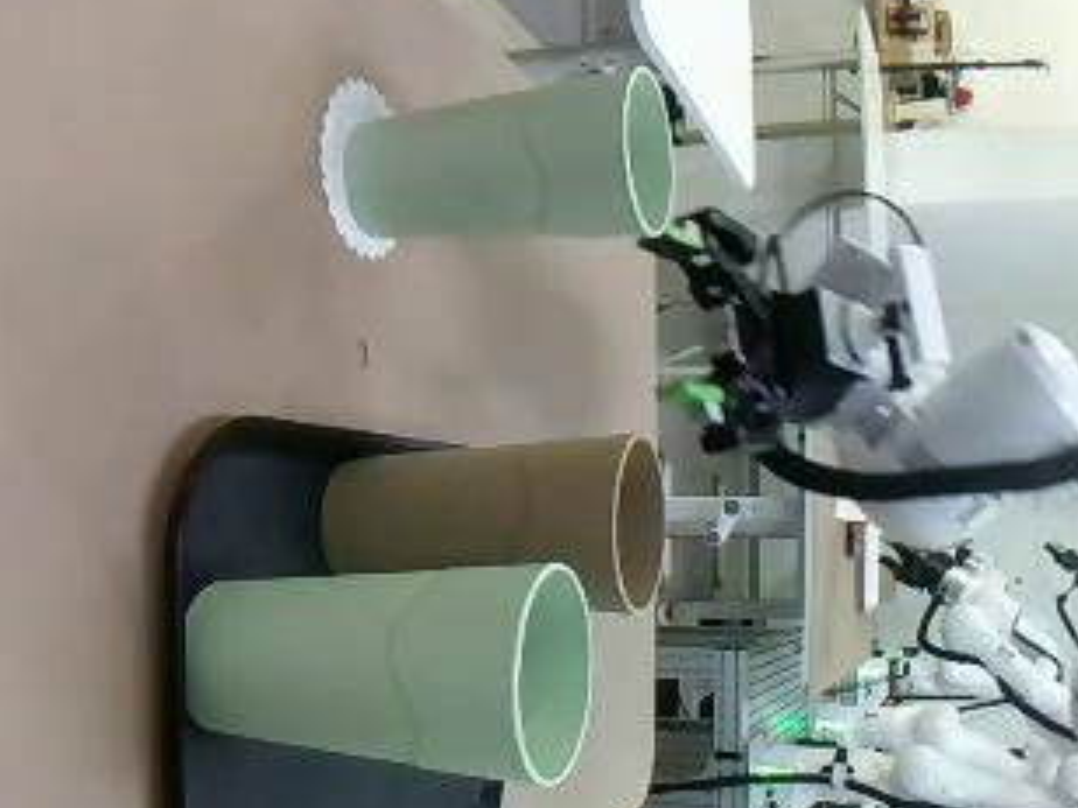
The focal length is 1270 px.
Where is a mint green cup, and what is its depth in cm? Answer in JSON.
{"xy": [456, 673], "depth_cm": 43.5}
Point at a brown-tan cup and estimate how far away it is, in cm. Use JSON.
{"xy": [551, 501], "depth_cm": 56.3}
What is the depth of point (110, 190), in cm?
43.4
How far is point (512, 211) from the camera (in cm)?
61.3
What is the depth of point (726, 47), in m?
1.495
